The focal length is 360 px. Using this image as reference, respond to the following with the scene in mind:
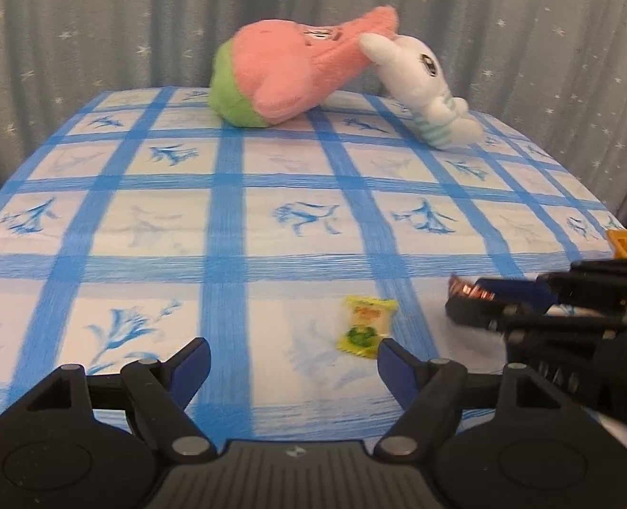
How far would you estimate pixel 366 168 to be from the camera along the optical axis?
1.167ft

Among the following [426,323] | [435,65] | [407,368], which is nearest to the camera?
[407,368]

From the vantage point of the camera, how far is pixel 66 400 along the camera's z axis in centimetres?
7.3

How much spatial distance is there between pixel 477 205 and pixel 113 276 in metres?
0.334

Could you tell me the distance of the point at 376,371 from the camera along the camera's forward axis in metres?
0.188

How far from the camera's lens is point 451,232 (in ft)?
0.965

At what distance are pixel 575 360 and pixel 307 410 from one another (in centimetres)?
12.7

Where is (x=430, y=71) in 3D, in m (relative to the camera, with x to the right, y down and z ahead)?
(0.134, -0.206, 0.348)

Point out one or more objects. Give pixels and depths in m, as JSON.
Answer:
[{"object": "pink-and-green plush", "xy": [290, 72], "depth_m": 0.327}, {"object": "yellow-green candy", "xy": [367, 327], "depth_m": 0.199}, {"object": "red candy", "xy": [471, 289], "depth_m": 0.191}, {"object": "white bunny plush", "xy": [428, 91], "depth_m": 0.357}]

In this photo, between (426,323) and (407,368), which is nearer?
(407,368)

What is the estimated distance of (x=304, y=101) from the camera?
1.201 feet

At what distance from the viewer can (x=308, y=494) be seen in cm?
4.8

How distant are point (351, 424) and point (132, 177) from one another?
273 mm

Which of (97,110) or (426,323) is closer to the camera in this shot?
(426,323)

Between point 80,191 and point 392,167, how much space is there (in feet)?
1.021

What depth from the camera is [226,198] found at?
282 millimetres

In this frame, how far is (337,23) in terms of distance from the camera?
0.485m

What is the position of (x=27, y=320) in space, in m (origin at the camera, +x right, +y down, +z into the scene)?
(-0.178, 0.041, 0.167)
